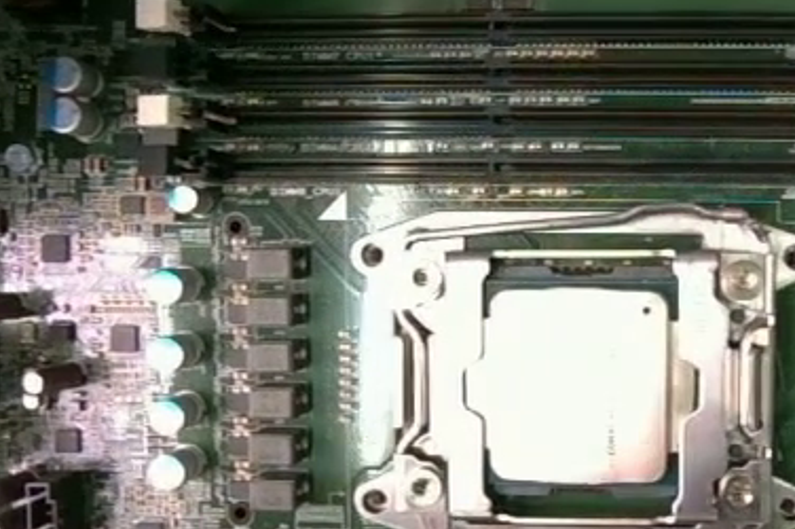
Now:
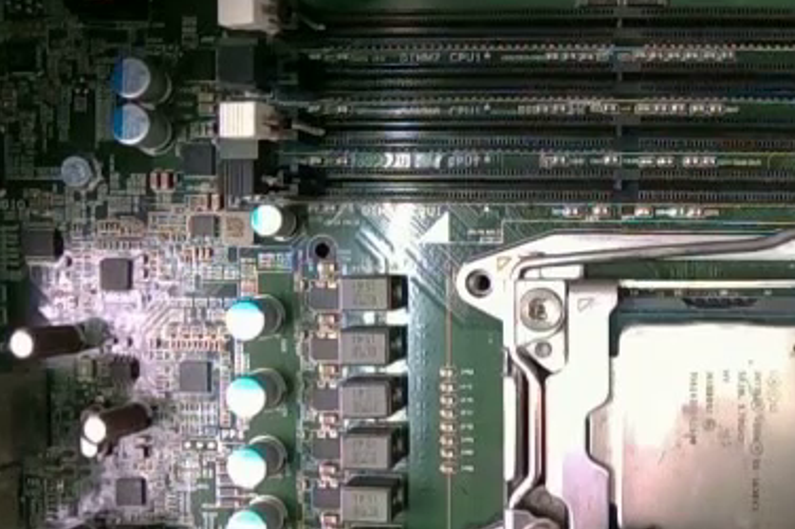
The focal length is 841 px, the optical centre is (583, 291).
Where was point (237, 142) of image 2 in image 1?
[157, 131]
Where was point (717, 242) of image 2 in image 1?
[581, 217]
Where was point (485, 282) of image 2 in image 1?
[378, 253]
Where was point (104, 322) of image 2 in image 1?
[44, 291]
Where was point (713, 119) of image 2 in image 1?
[576, 109]
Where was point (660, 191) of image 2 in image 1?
[531, 173]
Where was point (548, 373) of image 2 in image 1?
[430, 333]
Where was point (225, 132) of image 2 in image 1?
[144, 121]
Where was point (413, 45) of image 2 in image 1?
[314, 45]
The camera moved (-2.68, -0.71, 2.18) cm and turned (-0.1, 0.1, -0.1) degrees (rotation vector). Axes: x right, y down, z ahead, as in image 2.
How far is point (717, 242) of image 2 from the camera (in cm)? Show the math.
Match in image 1: (581, 217)
Lens distortion: small
Without the rotation = (581, 217) rotated by (0.1, -0.1, 0.1) degrees = (580, 216)
Parallax in x = 580 - 717 = -137 px
Pixels from centre = 580 - 583 = -3 px
Depth = (focal length * move right - pixels from centre * move ahead) / parallax = (841 * (-2.68) - (-3) * 2.18) / (-137) = (-2253.88 - (-6.54)) / (-137) = -2247.34 / (-137) = 16.4 cm
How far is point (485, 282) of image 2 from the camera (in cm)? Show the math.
Match in image 1: (378, 253)
Lens distortion: small
Without the rotation = (378, 253) rotated by (0.1, -0.1, 0.1) degrees = (376, 251)
Parallax in x = 376 - 485 = -109 px
Pixels from centre = 376 - 583 = -207 px
Depth = (focal length * move right - pixels from centre * move ahead) / parallax = (841 * (-2.68) - (-207) * 2.18) / (-109) = (-2253.88 - (-451.26)) / (-109) = -1802.62 / (-109) = 16.5 cm
